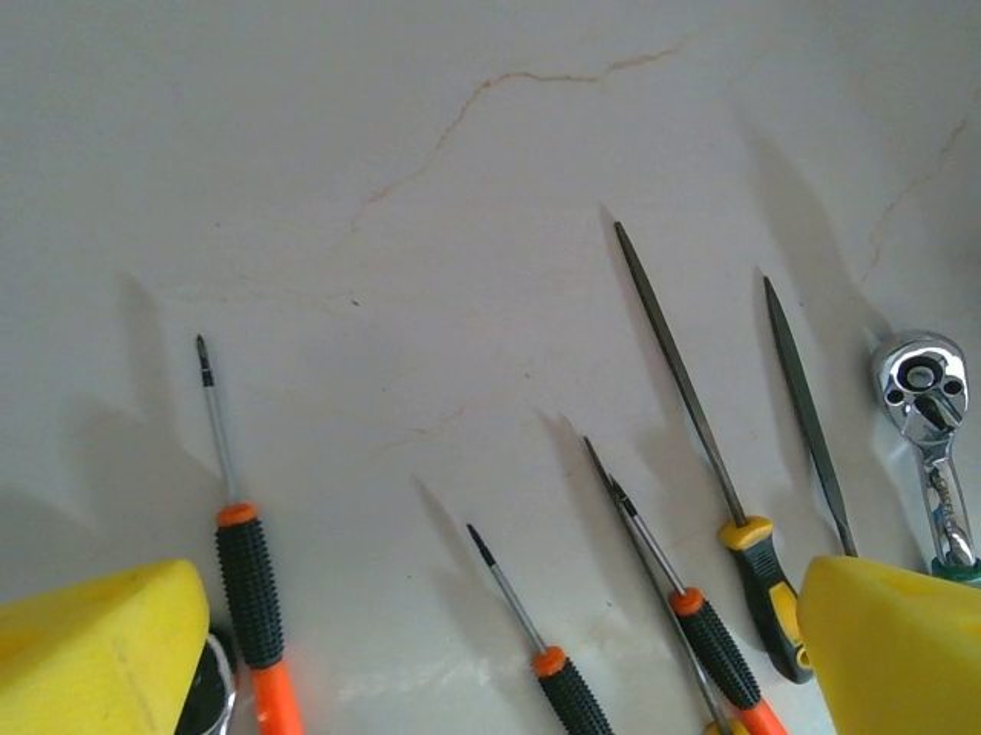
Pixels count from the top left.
Working up from the photo's lower edge, would the thin screwdriver at <574, 703> be met sooner than the thin metal rod at <641, 282>?
yes

After the wrist spins the camera 360 degrees about its viewing axis, where does the thin metal rod at <641, 282> appear, right or left?
right

